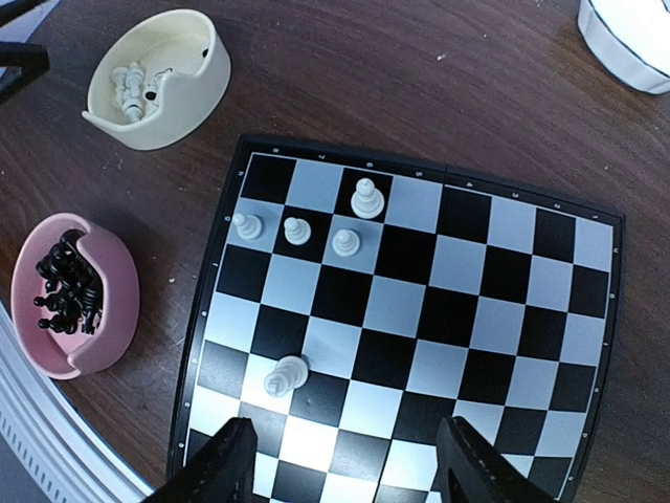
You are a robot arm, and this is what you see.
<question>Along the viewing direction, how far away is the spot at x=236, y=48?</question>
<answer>The distance from the camera to the spot at x=236, y=48 is 270 millimetres.</answer>
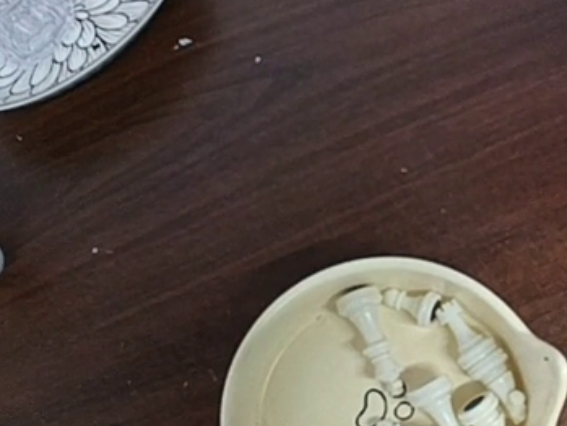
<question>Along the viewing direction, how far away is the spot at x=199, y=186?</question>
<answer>The distance from the camera to the spot at x=199, y=186 is 291 millimetres.</answer>
